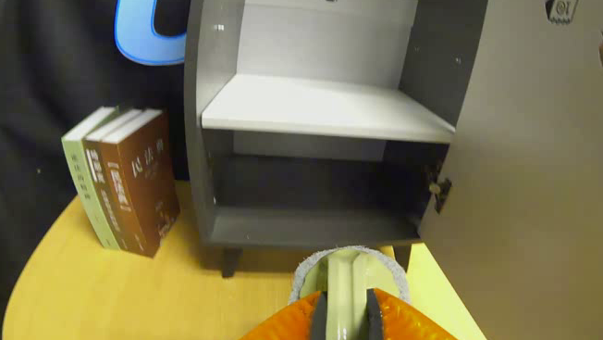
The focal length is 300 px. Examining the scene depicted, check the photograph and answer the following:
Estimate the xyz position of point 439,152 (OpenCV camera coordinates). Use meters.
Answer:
(0.206, -0.029, 0.408)

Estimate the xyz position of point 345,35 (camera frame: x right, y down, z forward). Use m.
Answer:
(0.085, -0.319, 0.558)

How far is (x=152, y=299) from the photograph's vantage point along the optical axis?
0.413 m

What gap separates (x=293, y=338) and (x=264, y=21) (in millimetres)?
605

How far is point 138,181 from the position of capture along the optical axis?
17.51 inches

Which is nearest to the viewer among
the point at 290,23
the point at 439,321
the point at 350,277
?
the point at 350,277

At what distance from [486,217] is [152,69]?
2.658 feet

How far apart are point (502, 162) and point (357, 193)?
0.299 metres

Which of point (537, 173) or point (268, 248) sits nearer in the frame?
point (537, 173)

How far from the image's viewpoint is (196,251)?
0.530 metres

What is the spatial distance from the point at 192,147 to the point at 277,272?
0.296 m

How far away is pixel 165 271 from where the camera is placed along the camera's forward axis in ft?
1.551

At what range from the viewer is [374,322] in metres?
0.100

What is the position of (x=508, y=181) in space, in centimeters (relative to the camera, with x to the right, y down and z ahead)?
(22.4, 1.7, 26.6)

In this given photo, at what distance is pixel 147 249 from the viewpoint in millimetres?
483

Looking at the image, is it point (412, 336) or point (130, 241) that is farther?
point (130, 241)

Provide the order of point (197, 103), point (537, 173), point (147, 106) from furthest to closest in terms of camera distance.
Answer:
point (147, 106) → point (197, 103) → point (537, 173)

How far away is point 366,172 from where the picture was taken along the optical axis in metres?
0.615

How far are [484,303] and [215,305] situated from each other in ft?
1.304

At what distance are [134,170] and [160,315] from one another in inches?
10.53

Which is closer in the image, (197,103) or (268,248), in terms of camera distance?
(197,103)

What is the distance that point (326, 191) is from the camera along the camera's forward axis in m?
0.542

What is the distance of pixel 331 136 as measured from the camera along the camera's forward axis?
0.627 metres
